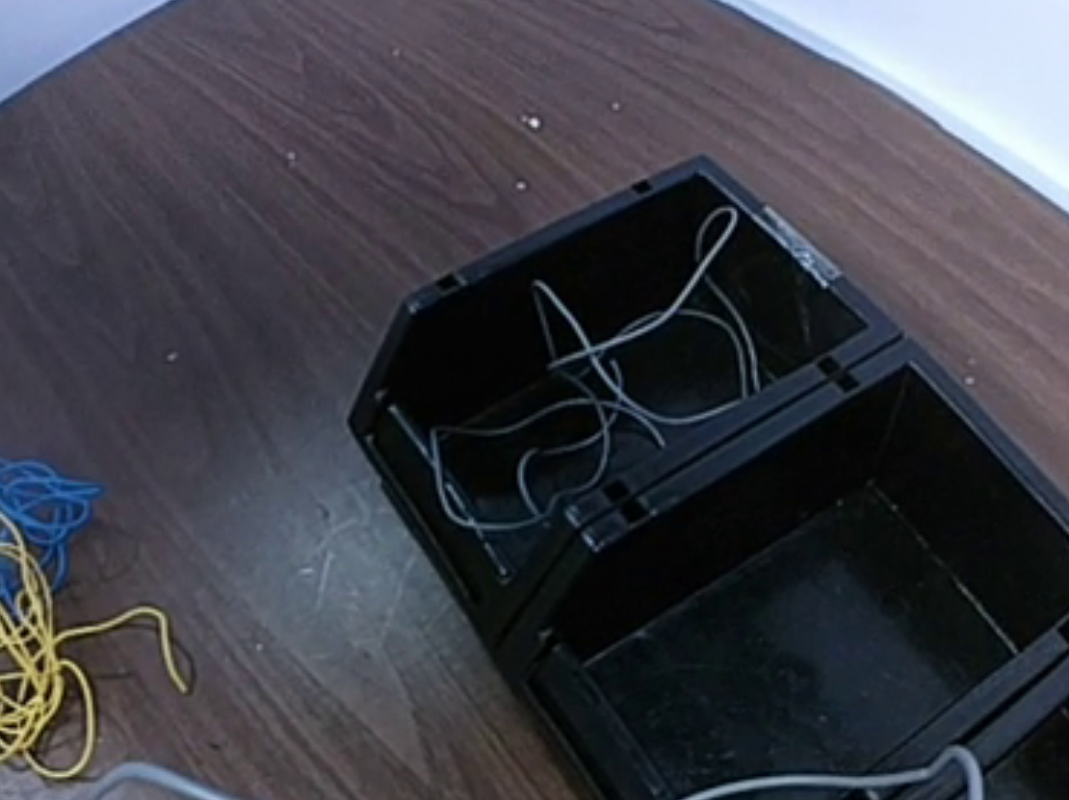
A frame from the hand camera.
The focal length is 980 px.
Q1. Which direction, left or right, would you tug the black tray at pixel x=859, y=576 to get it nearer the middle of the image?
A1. left

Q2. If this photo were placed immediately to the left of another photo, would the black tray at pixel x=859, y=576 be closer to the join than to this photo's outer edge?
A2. yes

